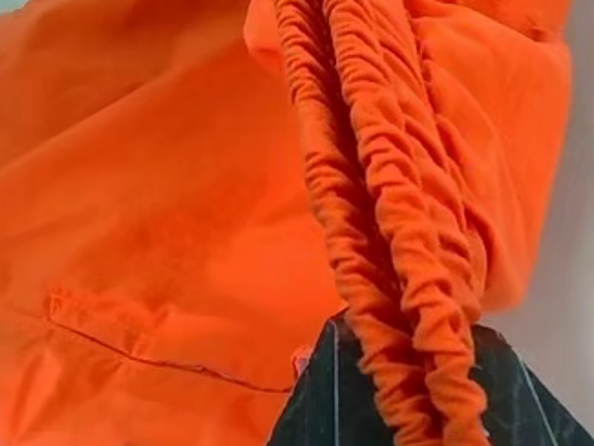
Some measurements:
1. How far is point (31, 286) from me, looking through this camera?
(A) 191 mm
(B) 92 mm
A
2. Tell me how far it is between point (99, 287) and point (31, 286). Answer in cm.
2.0 cm
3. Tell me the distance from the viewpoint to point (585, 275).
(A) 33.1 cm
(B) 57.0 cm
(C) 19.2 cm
C
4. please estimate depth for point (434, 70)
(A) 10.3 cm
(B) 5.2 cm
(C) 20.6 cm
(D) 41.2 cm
A
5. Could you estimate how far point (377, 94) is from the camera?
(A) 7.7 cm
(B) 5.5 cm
A
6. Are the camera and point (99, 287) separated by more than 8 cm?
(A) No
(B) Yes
B
